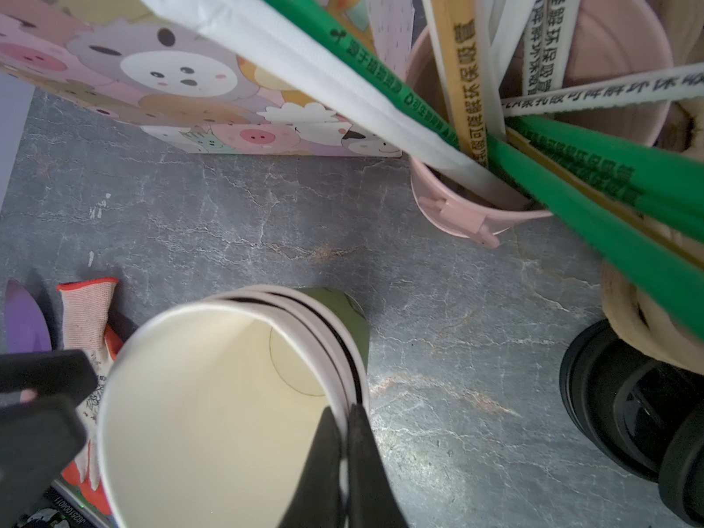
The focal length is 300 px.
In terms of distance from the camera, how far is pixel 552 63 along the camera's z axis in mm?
139

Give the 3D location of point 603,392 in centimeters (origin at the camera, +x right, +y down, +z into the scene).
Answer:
(15.0, 7.1, 18.6)

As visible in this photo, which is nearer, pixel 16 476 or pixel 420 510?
pixel 16 476

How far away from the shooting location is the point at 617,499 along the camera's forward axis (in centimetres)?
21.0

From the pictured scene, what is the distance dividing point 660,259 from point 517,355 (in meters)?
0.171

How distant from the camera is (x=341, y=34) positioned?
0.084 meters

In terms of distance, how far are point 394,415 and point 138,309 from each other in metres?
0.274

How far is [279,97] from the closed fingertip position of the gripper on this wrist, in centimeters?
14.1

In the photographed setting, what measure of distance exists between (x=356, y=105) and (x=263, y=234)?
196 mm

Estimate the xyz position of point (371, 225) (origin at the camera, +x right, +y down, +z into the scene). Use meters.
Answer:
(0.015, -0.030, 0.245)

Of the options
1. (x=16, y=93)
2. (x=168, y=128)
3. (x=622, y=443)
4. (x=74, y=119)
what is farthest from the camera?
(x=16, y=93)

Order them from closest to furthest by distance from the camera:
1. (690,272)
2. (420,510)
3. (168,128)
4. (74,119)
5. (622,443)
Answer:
(690,272) < (622,443) < (168,128) < (420,510) < (74,119)

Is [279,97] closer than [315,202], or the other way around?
[279,97]

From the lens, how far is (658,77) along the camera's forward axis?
0.108 meters

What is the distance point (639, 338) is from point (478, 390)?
10.1 cm

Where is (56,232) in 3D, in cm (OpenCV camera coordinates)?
(-34.7, -3.5, 33.0)

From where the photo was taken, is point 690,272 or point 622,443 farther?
point 622,443

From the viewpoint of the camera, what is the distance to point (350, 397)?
3.80 inches

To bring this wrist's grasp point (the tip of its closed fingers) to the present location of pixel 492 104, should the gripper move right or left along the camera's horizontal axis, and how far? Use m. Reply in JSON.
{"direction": "right", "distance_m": 0.063}

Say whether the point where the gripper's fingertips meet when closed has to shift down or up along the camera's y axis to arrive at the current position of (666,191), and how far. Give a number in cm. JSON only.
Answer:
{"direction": "up", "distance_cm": 6.6}

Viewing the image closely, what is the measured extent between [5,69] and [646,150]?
0.270 metres

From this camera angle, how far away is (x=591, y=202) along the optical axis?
0.093 meters

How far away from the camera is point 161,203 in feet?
0.965

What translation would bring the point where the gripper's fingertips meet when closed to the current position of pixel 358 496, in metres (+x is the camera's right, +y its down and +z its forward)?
(0.005, -0.001, -0.030)

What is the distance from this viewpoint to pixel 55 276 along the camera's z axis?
331 mm

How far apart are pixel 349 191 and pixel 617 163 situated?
177mm

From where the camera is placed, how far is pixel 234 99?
14.9 cm
